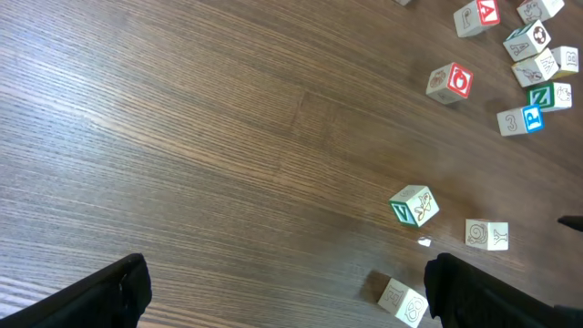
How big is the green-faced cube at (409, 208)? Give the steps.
Actual size: about 4.0 cm
Edge pixels: (396, 216), (432, 196)
Apparent size = sqrt((432 - 396)^2 + (216 - 196)^2) = 41 px
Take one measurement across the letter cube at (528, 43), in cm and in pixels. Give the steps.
Actual size: about 3.6 cm
Edge pixels: (519, 28), (535, 54)
Apparent size = sqrt((535 - 519)^2 + (54 - 28)^2) = 31 px
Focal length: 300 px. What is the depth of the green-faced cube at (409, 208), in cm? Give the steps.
Depth = focal length * actual size / apparent size = 300 * 4.0 / 41 = 29.3 cm
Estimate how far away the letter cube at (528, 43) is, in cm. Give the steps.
Depth = focal length * actual size / apparent size = 300 * 3.6 / 31 = 34.8 cm
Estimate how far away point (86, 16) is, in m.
0.24
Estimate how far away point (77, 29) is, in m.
0.23
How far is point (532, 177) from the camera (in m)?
0.38
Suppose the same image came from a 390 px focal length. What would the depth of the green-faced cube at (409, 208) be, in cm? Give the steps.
Depth = focal length * actual size / apparent size = 390 * 4.0 / 41 = 38.0 cm
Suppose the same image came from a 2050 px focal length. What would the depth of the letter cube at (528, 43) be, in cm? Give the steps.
Depth = focal length * actual size / apparent size = 2050 * 3.6 / 31 = 238.1 cm
